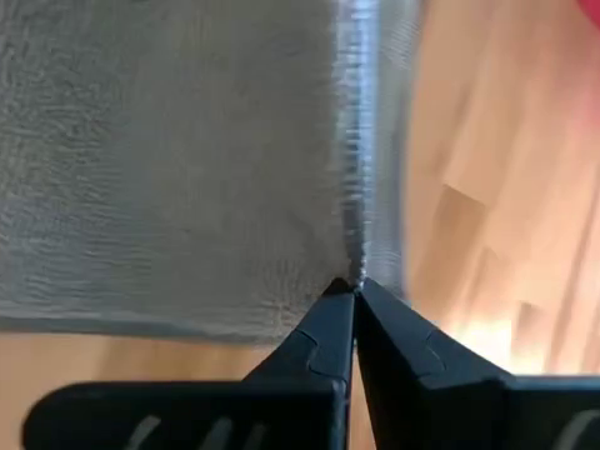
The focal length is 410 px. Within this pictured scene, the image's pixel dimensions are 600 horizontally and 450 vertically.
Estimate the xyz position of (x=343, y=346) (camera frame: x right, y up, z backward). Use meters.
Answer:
(0.007, -0.021, -0.069)

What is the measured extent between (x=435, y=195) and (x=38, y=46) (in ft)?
0.565

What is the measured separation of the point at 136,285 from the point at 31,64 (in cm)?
7.5

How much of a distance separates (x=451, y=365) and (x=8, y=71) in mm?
142

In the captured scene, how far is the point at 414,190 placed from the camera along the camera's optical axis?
20.0 centimetres

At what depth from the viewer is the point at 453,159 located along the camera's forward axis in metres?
0.209

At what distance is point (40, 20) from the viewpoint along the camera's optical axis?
12.5 cm

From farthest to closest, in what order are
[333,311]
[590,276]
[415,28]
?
[590,276] → [415,28] → [333,311]

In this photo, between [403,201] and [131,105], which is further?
[403,201]

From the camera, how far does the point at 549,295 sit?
0.254 metres

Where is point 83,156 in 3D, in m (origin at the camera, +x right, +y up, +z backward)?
(-0.069, 0.022, -0.134)

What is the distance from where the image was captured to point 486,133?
219 millimetres

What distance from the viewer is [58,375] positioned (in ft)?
0.454

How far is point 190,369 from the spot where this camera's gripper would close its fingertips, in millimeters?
83

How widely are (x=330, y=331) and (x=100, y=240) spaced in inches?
3.80

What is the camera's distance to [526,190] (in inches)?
9.30

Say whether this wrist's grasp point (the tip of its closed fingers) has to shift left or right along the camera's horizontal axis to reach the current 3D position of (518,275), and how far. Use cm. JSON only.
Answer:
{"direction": "right", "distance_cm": 11.5}

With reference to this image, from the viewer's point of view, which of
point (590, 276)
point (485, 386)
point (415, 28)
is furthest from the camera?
point (590, 276)

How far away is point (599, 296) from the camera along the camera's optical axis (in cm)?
28.0

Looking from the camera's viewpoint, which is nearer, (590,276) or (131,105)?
(131,105)

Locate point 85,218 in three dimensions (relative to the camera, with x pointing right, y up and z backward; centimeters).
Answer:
(-7.0, 0.2, -13.6)

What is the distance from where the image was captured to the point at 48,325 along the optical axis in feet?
0.442

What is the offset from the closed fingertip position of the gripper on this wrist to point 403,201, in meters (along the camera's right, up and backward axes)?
(0.035, 0.031, -0.089)

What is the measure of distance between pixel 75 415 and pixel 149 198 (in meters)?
0.111

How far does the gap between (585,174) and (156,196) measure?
10.43 inches

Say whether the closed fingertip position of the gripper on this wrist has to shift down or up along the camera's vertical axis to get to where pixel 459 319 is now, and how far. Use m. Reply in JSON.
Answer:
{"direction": "down", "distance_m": 0.032}

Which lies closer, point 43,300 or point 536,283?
point 43,300
